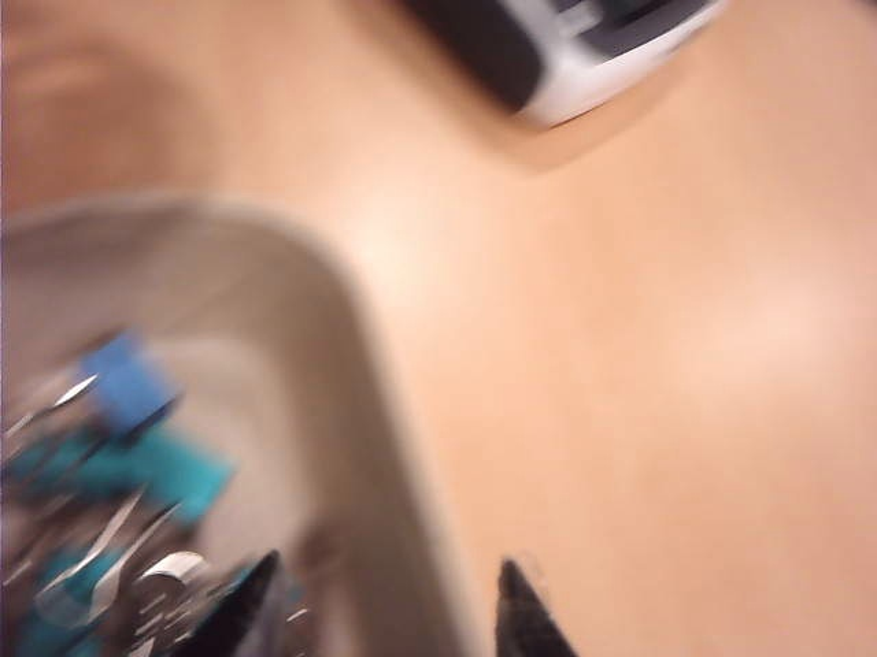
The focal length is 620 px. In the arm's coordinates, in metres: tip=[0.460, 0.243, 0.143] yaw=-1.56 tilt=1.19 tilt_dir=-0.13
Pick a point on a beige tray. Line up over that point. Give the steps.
Beige tray: at (236, 300)
Going straight down, the gripper lands at: (305, 650)
Offset right in the image: about -0.037 m
Offset up in the image: about 0.088 m
Image right, in the arm's axes = (cos(yaw), sin(yaw)) = (cos(-1.56), sin(-1.56)) = (0.011, -1.000)
Image up, in the arm's axes = (-sin(yaw), cos(yaw)) = (1.000, 0.011)
Move = offset right * image right + offset up * image up = -0.037 * (0.011, -1.000) + 0.088 * (1.000, 0.011) = (0.088, 0.038) m
New position = tip + move = (0.460, 0.243) + (0.088, 0.038) = (0.548, 0.281) m
Distance to move = sqrt(0.088^2 + 0.038^2) = 0.096 m
Lined up to begin with (within 0.02 m)? 0.096 >= 0.02, so no
